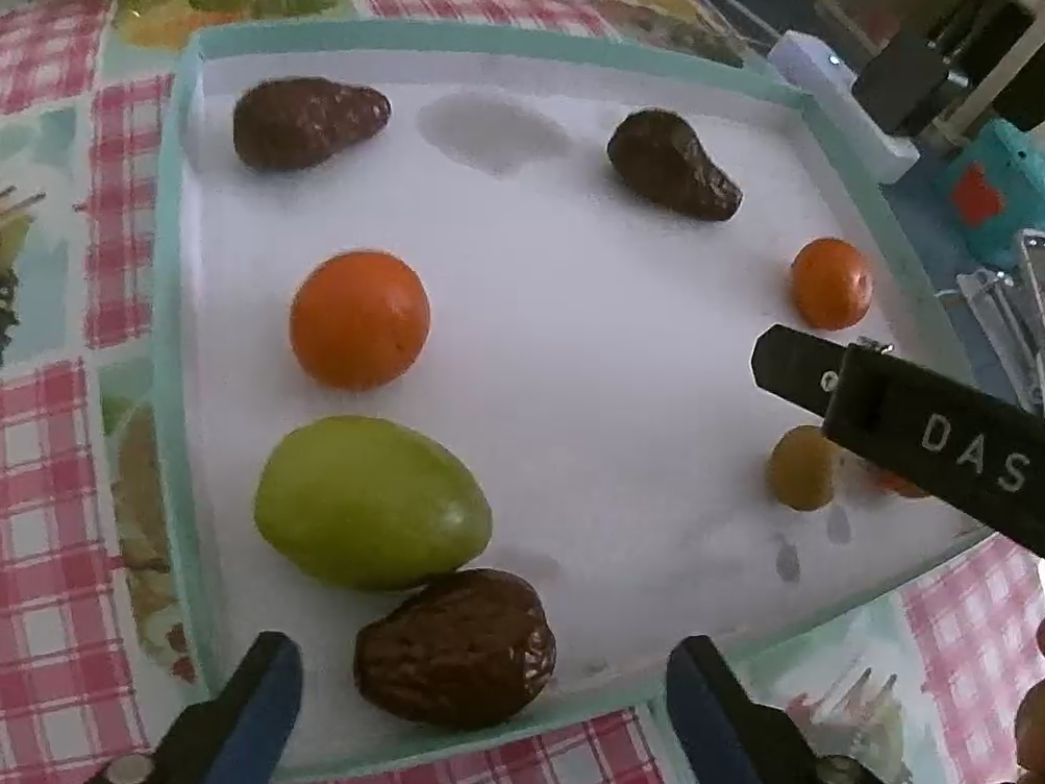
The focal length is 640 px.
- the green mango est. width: 49 mm.
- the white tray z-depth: 192 mm.
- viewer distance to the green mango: 128 mm.
